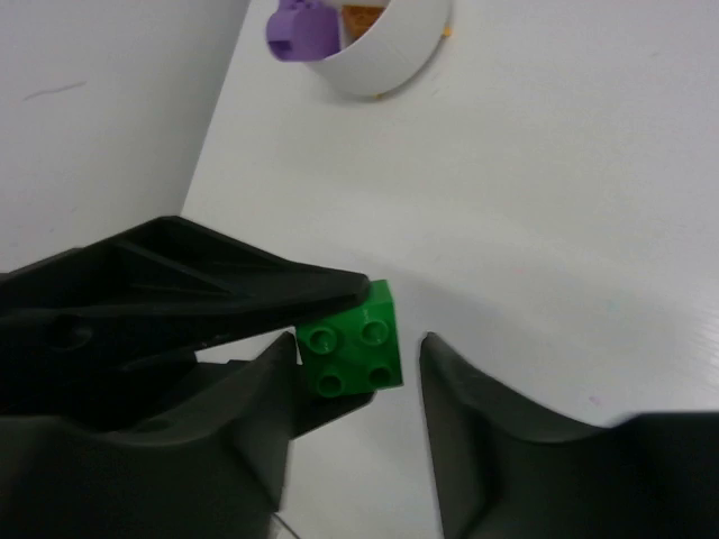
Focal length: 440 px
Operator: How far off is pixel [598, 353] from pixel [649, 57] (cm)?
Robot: 21.7 centimeters
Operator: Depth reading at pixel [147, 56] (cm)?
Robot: 61.7 centimeters
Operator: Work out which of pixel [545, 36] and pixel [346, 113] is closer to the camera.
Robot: Pixel [545, 36]
